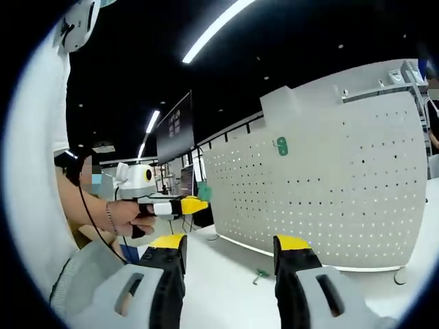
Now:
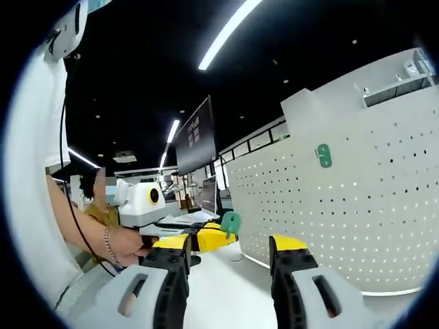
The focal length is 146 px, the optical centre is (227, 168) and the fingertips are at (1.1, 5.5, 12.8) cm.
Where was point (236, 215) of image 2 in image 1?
[208, 188]
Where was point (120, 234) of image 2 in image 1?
[120, 205]
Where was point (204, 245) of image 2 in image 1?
[185, 208]
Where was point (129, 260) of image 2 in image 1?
[125, 230]
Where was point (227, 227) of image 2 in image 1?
[201, 196]
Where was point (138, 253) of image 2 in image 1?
[133, 222]
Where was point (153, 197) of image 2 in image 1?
[148, 175]
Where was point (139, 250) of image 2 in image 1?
[135, 219]
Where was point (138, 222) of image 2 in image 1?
[137, 194]
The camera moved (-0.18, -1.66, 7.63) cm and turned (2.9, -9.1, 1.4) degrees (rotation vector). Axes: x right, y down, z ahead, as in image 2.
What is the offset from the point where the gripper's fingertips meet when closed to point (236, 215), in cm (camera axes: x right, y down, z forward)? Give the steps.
Same point in image 1: (208, 188)
Lens distortion: too large to triangulate
Depth ≈ 18.1 cm
Right of the camera ≈ 1.1 cm
Down from the camera ≈ 6.1 cm
From the fingertips = (right, down, depth) − fingertips = (1.1, 6.1, 18.1) − (1.1, 5.5, 12.8) = (0.0, 0.6, 5.3) cm
Between the fingers? no
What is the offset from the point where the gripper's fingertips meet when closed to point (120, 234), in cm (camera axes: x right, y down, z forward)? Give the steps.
Same point in image 1: (120, 205)
Lens distortion: too large to triangulate
Depth ≈ 15.9 cm
Right of the camera ≈ -16.3 cm
Down from the camera ≈ 10.1 cm
From the fingertips = (right, down, depth) − fingertips = (-16.3, 10.1, 15.9) − (1.1, 5.5, 12.8) = (-17.4, 4.6, 3.1) cm
Between the fingers? no
